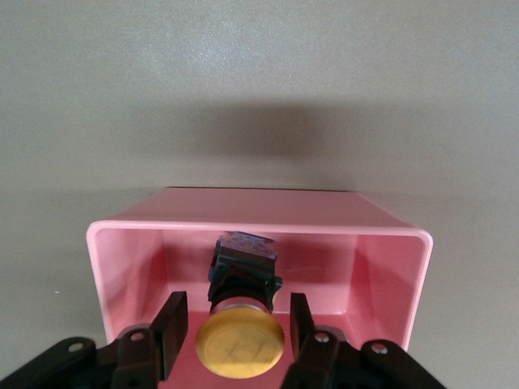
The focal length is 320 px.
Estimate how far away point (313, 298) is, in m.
0.222
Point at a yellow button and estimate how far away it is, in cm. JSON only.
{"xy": [240, 340], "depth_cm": 13.1}
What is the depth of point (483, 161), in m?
0.191
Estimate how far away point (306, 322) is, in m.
0.126
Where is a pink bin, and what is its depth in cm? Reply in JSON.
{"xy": [358, 261], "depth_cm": 20.5}
